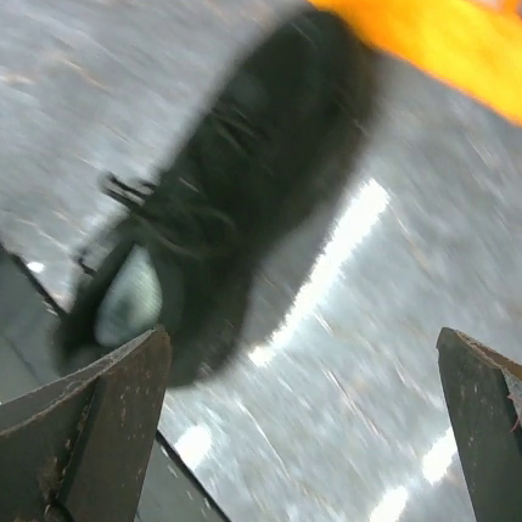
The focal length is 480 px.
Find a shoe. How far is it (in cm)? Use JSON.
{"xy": [278, 116], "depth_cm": 27.1}
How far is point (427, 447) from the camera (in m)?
0.303
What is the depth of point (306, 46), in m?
0.272
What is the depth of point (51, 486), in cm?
8.1
